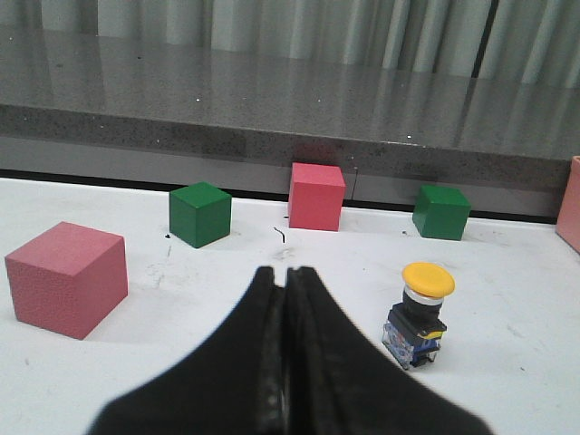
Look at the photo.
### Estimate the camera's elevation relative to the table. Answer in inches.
Around 10.2 inches.

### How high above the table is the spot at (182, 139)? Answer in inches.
Around 2.8 inches.

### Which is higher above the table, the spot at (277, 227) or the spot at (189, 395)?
The spot at (189, 395).

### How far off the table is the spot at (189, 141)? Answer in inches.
Around 2.8 inches.

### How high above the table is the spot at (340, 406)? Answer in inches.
Around 8.2 inches.

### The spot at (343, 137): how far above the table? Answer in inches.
Around 3.7 inches.

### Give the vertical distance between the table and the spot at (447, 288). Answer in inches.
Around 2.9 inches.

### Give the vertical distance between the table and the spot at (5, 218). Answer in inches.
Around 0.0 inches.

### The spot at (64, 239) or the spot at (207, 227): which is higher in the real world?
The spot at (64, 239).

